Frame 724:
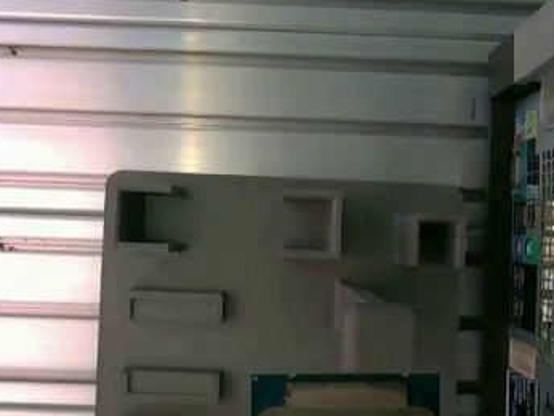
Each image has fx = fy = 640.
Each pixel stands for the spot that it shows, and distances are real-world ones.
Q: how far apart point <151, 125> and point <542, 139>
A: 22.7 cm
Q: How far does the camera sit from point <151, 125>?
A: 39.1 cm
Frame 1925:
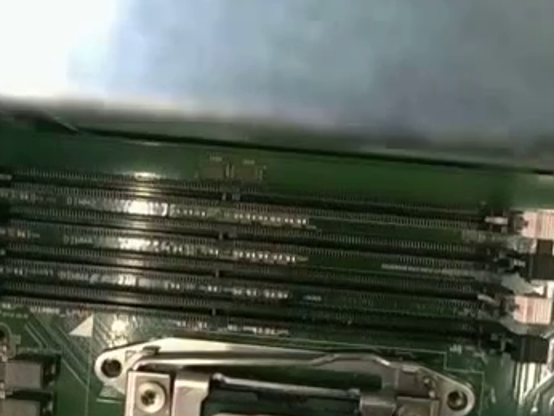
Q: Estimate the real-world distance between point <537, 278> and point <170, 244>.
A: 9.6 cm
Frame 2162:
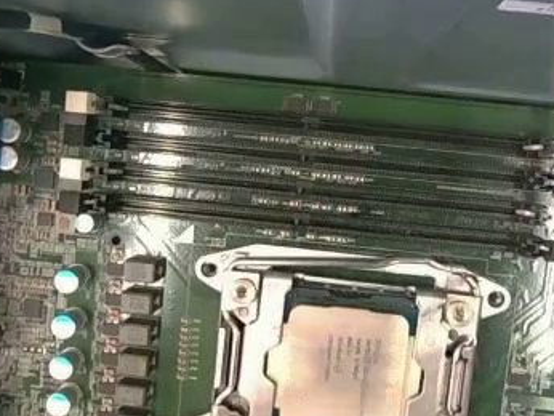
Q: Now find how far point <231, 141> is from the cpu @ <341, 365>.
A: 8.1 cm
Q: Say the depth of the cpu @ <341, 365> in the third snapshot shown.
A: 20.4 cm
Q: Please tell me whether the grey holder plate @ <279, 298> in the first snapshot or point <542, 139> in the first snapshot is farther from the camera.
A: the grey holder plate @ <279, 298> in the first snapshot
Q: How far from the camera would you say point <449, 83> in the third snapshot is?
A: 18.2 cm
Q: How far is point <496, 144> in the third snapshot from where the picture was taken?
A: 20.0 cm
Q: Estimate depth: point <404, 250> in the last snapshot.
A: 20.6 cm
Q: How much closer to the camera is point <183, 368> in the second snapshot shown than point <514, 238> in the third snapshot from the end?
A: 19.1 cm
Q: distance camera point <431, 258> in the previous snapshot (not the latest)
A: 16.9 cm
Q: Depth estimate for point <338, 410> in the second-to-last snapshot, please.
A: 16.9 cm
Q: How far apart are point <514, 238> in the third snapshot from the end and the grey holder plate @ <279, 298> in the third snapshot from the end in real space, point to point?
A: 14.3 cm
